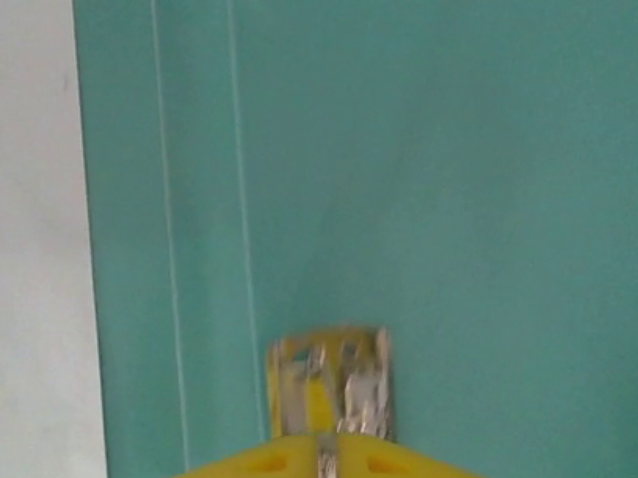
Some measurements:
[request] Which horizontal direction in the frame leads the thin teal-green card folder to the metal clip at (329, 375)?
[reply] left
[request] Would you say the metal clip is wider than 6 cm? Reply YES or NO.
[reply] NO
[request] Using the metal clip as the anchor, which vertical direction in the image is the thin teal-green card folder? Answer up or down.
[reply] up
